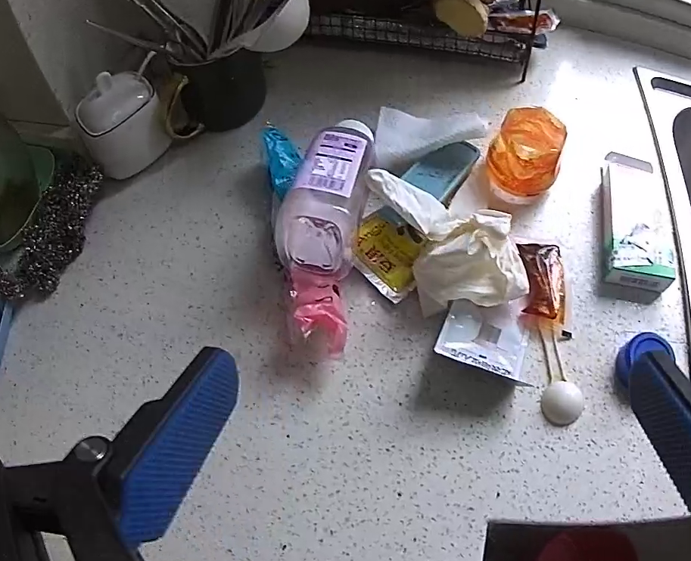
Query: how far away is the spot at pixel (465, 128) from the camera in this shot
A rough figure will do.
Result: about 0.34 m
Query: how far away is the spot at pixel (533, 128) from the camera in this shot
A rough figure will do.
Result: about 0.32 m
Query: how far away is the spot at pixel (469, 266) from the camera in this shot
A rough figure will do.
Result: about 0.28 m
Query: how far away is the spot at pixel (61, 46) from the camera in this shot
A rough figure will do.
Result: about 0.32 m
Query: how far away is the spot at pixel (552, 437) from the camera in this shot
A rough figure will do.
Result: about 0.27 m
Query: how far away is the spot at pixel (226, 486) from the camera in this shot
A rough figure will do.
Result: about 0.28 m
